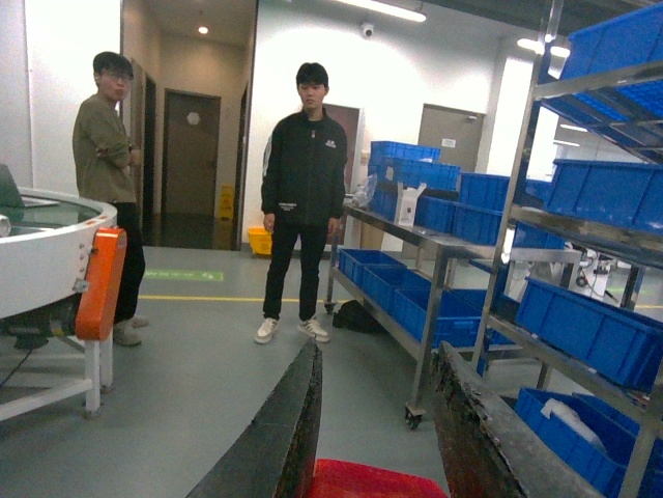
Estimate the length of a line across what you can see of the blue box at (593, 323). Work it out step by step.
Physical size ≈ 18.4 cm
Edges: (580, 360), (601, 302)
Size in the image = √((601 - 580)² + (360 - 302)²) = 62 px
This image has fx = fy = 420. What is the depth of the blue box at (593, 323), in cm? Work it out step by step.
Depth = focal length × physical size / size in the image = 420 × 18.4 / 62 = 124.6 cm
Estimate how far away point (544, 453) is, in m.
0.065
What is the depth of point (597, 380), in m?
1.155
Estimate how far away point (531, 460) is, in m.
0.064
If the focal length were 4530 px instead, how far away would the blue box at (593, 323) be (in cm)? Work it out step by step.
Depth = focal length × physical size / size in the image = 4530 × 18.4 / 62 = 1344.4 cm
